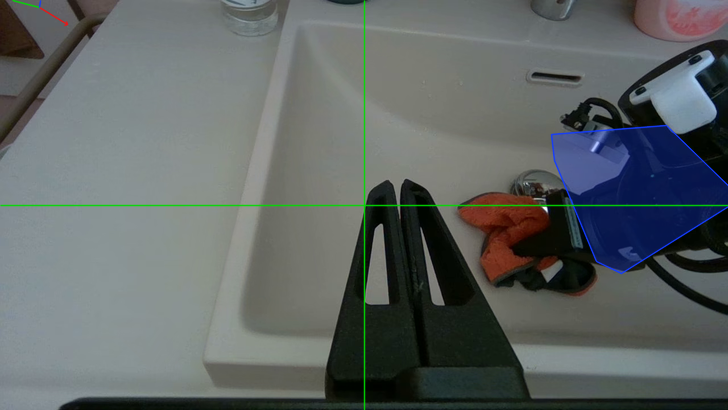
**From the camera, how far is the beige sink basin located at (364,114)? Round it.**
0.44 m

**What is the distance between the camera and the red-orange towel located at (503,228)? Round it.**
0.38 m

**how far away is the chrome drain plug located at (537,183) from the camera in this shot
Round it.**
0.43 m

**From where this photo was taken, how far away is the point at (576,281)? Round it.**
0.36 m

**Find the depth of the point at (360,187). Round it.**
0.40 m

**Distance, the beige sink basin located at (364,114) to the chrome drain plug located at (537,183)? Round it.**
0.22 m

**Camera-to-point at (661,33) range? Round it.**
0.41 m

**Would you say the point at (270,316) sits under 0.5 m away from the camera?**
yes

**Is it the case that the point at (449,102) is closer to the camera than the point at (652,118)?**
no

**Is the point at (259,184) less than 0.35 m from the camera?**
yes

